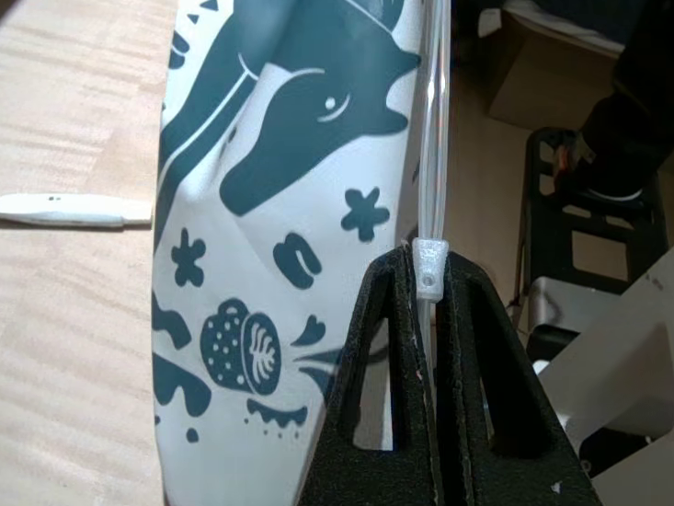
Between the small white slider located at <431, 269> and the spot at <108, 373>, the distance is 173 millimetres.
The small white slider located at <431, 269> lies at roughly 113 millimetres from the camera.
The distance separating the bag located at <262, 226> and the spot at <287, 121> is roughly 26 millimetres.
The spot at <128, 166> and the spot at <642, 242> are 506 millimetres apart.
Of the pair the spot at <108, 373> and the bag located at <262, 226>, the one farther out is the spot at <108, 373>.
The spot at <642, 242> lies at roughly 595 millimetres from the camera.
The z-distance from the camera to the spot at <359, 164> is 139 millimetres.
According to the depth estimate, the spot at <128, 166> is 304 millimetres from the camera.
